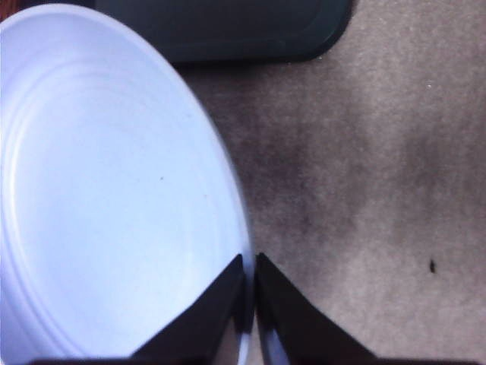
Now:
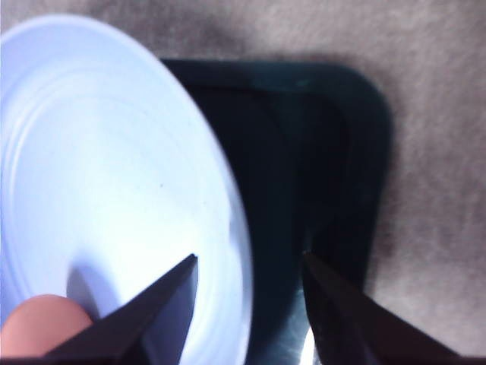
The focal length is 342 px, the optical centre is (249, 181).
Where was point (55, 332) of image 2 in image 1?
out of view
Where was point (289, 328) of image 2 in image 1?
out of view
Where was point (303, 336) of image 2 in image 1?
out of view
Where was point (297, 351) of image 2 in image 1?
out of view
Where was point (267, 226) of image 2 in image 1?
out of view
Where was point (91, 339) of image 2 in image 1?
on the gripper
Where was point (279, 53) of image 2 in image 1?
out of view
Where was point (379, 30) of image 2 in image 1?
out of view
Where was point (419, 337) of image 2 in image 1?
on the gripper
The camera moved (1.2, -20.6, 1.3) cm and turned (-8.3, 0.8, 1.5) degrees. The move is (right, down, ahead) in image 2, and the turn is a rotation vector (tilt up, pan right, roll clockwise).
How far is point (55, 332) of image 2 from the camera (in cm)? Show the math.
Same point in image 1: out of view, so can't triangulate
Depth by eye ≈ 15.8 cm
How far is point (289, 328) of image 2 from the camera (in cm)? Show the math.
Same point in image 1: out of view, so can't triangulate
Depth by eye ≈ 13.7 cm
